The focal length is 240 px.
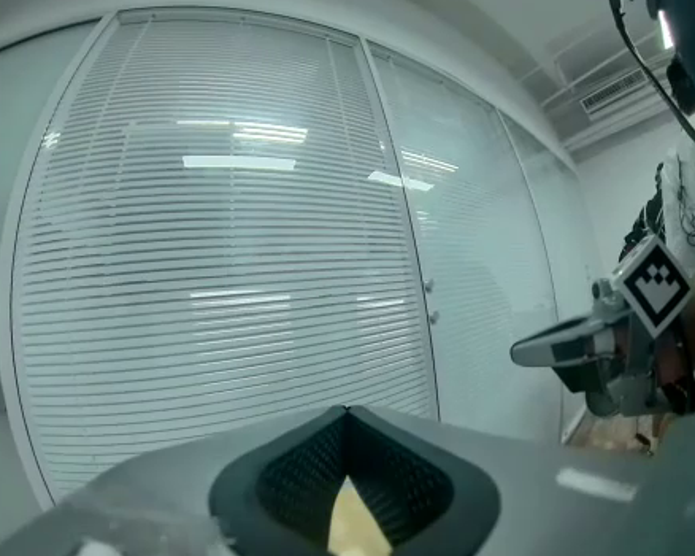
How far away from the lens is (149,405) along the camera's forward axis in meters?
0.363

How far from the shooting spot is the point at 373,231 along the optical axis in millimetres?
690

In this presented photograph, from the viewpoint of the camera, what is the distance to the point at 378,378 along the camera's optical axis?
0.610 metres

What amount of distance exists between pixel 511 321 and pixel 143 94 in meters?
1.562

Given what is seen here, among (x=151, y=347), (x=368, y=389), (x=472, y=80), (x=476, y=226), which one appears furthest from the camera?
(x=472, y=80)

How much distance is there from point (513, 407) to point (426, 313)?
0.702 meters

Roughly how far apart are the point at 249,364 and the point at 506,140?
192.1cm

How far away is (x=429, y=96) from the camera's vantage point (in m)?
1.005

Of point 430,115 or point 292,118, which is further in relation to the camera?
point 430,115

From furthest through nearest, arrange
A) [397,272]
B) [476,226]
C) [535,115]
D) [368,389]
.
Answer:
1. [535,115]
2. [476,226]
3. [397,272]
4. [368,389]

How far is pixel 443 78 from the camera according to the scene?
111.8 centimetres

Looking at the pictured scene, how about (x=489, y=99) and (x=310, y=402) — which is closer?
(x=310, y=402)

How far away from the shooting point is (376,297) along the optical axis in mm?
653

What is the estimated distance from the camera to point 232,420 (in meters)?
0.435

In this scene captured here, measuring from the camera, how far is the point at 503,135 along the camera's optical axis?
1338mm

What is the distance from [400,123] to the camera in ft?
2.783

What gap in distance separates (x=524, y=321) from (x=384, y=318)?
2.725 ft

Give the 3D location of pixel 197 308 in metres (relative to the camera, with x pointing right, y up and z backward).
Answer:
(-0.314, -0.065, -0.448)

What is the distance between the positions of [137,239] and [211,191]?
7.93 inches

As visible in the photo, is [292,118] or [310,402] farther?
[292,118]

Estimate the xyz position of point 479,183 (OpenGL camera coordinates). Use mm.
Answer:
(632, 448, -1023)

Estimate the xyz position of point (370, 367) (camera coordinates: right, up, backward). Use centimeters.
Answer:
(6.2, -23.6, -60.6)

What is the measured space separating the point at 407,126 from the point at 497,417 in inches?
48.74
